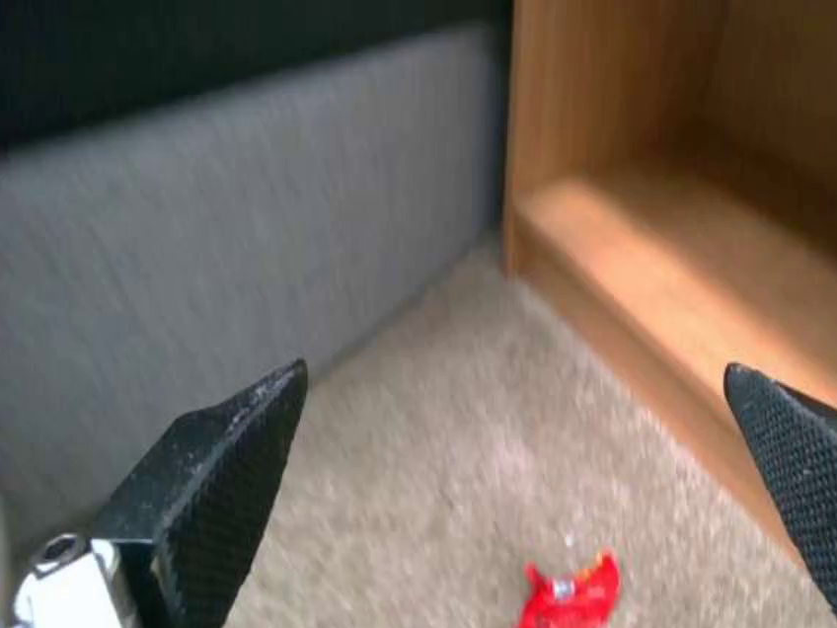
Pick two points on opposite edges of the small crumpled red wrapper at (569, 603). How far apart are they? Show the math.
Actual span ≈ 6.8 cm
Endpoints: (520, 613), (621, 593)
Span in pixels = √((621 − 520)² + (613 − 593)²) = 103 px
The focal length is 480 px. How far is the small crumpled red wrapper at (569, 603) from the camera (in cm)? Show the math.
Distance from the camera = focal length × actual span / span in pixels = 480 × 6.8 / 103 = 31.7 cm
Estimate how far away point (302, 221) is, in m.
0.332
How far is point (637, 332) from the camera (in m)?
0.386
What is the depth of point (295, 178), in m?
0.315
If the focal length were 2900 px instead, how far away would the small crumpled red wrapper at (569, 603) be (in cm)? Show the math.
Distance from the camera = focal length × actual span / span in pixels = 2900 × 6.8 / 103 = 191.5 cm
